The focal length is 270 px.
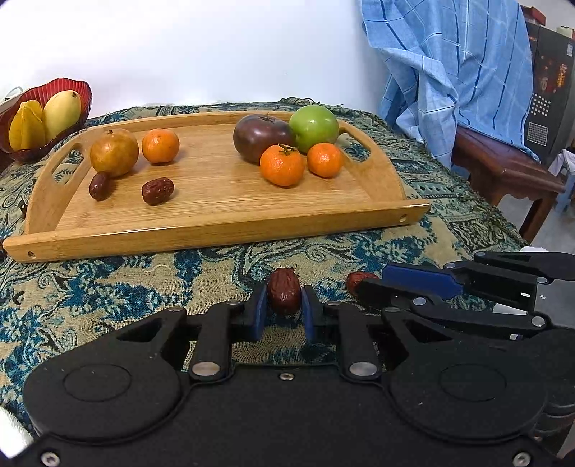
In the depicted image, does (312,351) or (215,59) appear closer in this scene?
(312,351)

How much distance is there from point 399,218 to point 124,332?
221 millimetres

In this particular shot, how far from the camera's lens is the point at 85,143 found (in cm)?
25.6

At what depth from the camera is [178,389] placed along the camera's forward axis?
5.0 centimetres

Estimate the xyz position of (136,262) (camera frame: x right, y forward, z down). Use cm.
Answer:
(-10.8, 17.2, 2.7)

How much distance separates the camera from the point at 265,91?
2.069 ft

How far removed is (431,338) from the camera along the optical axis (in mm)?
76

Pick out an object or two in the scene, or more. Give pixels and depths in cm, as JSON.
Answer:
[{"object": "red date", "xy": [284, 295], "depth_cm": 14.5}, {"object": "cloth-covered desk", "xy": [108, 295], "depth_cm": 14.9}]

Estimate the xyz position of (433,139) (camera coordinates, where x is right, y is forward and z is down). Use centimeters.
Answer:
(33.6, 52.2, -19.7)

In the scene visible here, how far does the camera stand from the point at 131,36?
1.414ft

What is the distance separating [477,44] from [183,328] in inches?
39.43

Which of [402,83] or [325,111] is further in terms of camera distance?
[402,83]

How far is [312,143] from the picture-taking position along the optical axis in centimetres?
28.6

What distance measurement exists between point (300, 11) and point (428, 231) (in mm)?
613

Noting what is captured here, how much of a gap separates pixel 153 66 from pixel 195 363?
67.4cm

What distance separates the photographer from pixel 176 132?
334 mm

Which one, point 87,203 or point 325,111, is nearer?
point 87,203

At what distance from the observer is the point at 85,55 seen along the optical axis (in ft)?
1.342
